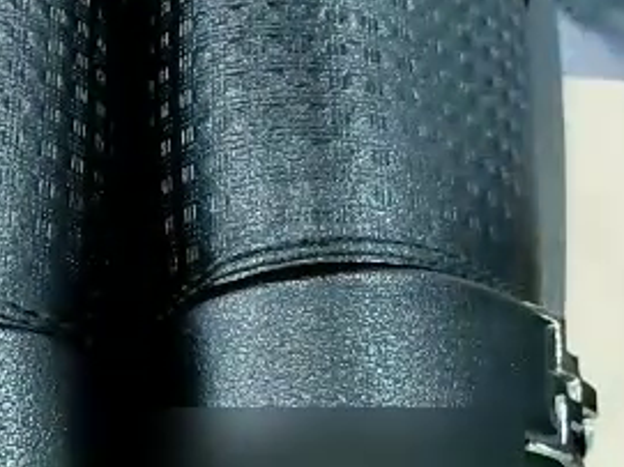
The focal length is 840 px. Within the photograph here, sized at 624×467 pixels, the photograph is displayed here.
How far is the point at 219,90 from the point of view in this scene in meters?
0.115

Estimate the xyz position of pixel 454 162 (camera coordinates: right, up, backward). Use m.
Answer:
(0.020, 0.010, -0.116)

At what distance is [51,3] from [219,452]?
0.067 meters

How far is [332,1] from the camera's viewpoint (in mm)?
115

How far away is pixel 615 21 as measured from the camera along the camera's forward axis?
1.289 m

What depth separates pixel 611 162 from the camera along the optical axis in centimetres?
33.3

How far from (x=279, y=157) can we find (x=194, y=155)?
1.3cm

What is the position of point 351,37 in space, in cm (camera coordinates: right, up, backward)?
(0.6, 2.7, -11.4)

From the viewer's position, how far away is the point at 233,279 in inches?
4.26

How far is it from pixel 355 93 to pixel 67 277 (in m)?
0.046

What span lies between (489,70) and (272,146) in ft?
0.123

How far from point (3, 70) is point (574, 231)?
264 millimetres

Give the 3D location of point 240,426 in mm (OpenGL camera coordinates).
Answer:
(-8, -23, -99)

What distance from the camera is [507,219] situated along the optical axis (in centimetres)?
12.1

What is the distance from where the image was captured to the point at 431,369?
0.103 meters

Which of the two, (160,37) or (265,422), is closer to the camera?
(265,422)

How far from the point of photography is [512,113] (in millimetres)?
128

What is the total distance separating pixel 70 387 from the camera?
4.01 inches

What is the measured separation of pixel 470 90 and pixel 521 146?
0.014 m
